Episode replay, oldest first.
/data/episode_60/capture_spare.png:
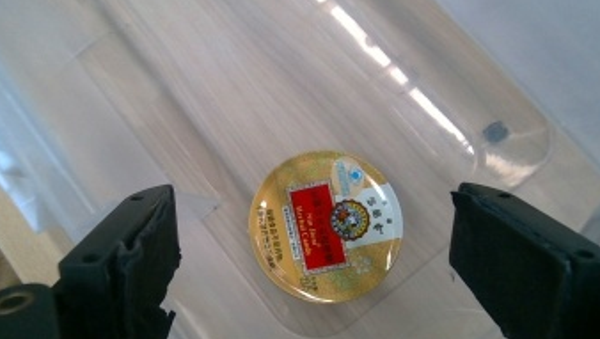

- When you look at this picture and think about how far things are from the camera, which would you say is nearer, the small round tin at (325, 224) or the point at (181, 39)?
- The small round tin at (325, 224)
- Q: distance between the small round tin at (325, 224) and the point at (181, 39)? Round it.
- 13 cm
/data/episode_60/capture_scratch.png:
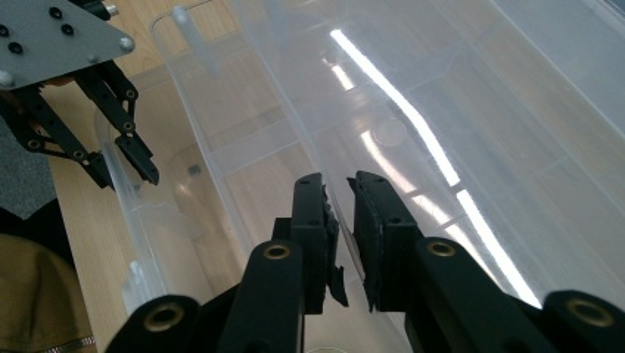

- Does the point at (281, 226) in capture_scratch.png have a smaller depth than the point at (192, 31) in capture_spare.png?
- Yes
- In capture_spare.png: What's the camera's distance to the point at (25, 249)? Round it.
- 21 cm
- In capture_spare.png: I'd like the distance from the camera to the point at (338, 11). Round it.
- 21 cm
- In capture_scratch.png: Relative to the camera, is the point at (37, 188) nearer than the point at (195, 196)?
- No
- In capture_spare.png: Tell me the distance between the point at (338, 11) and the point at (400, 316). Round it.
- 16 cm
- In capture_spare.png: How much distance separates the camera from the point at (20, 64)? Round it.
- 22 cm
